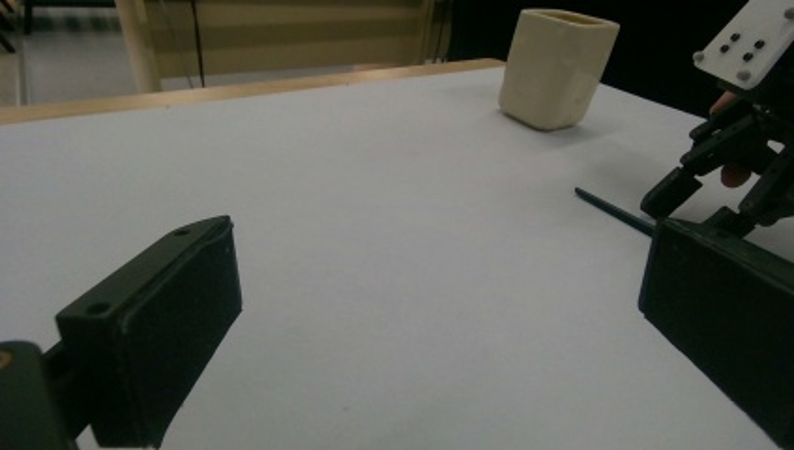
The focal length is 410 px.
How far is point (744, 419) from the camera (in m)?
0.188
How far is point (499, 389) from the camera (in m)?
0.185
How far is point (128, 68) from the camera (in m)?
2.291
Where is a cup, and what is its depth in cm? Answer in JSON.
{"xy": [564, 40], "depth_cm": 38.7}
